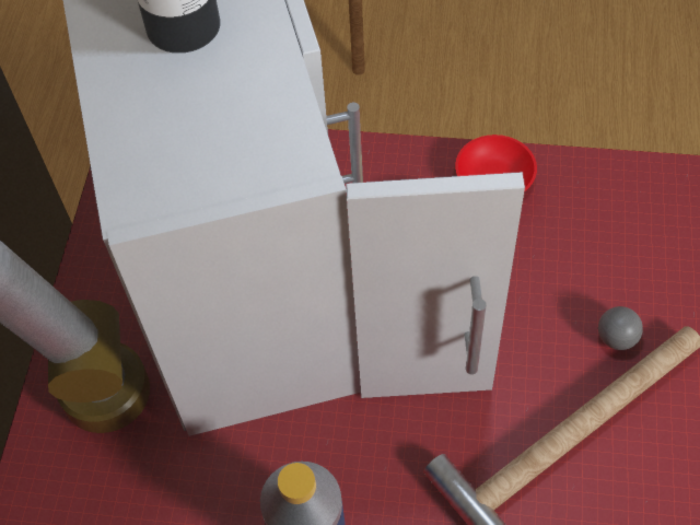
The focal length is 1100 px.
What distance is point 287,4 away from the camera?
2.917ft

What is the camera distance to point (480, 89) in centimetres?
237.2

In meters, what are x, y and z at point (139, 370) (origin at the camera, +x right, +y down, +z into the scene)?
(-0.203, 0.104, 1.058)

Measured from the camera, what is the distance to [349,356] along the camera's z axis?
1.00 m

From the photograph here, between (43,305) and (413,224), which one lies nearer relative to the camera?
(413,224)

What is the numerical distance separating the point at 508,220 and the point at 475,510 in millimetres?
301

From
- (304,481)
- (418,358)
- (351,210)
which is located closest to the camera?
(351,210)

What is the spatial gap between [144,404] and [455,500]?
31.5 centimetres

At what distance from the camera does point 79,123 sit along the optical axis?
2.37 metres

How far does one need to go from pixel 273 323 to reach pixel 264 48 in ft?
0.74

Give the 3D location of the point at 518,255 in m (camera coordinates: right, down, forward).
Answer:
(0.178, -0.007, 1.151)

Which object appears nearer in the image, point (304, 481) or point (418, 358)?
point (304, 481)

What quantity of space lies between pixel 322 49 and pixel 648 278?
1.46 meters

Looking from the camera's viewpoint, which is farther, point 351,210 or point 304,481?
point 304,481

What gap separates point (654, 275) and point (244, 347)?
452 mm

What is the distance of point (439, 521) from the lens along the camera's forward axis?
3.291 feet

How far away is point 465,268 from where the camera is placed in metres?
0.87

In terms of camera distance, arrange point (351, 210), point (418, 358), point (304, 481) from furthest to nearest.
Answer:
point (418, 358) → point (304, 481) → point (351, 210)

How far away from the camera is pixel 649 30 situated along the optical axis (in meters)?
2.44

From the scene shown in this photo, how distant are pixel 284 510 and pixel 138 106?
342mm

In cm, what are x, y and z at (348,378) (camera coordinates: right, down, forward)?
(-0.2, 11.1, 104.3)

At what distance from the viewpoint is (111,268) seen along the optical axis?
116.3 centimetres

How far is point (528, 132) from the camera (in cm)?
230.3
